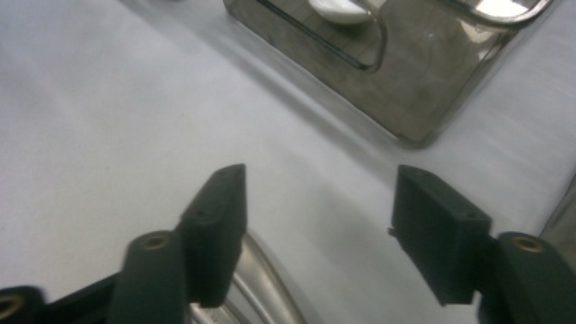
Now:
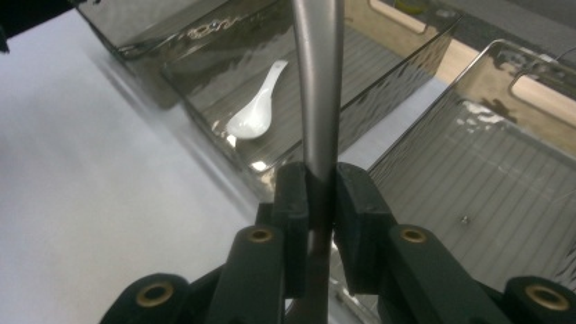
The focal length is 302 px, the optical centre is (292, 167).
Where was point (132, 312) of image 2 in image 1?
on the gripper
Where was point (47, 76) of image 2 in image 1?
out of view
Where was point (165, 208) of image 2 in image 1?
[208, 163]
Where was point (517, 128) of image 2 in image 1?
out of view
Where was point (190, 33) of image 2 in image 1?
out of view
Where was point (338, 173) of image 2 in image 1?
on the gripper
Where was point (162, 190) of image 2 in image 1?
[197, 131]
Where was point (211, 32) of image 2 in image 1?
out of view
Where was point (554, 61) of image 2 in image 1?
out of view
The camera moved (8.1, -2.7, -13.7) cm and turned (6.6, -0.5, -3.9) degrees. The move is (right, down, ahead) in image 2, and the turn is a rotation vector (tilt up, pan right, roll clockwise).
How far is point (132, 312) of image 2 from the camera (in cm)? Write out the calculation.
Match in image 1: it moves with the camera, so can't triangulate
Depth by eye ≈ 5.3 cm
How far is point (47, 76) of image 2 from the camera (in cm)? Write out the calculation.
Match in image 1: out of view, so can't triangulate
Depth by eye ≈ 38.8 cm
